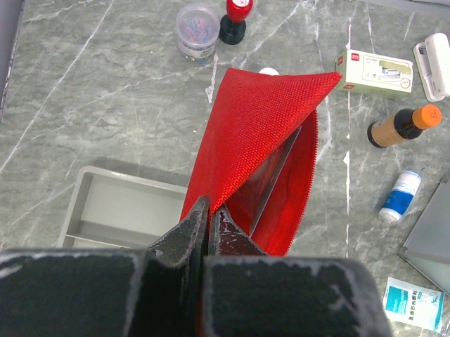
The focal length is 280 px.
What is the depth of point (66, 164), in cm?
37.1
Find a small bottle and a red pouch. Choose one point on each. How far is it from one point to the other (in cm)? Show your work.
Small bottle: pixel (408, 123), depth ~ 36.9 cm
Red pouch: pixel (258, 109), depth ~ 13.4 cm
Offset across the image ~ 23.6 cm
Depth offset = 36.9 - 13.4 = 23.5 cm
Total distance = sqrt(offset across the image**2 + depth offset**2) = sqrt(23.6**2 + 23.5**2) = 33.3 cm
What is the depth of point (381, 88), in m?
0.42
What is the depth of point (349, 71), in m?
0.41
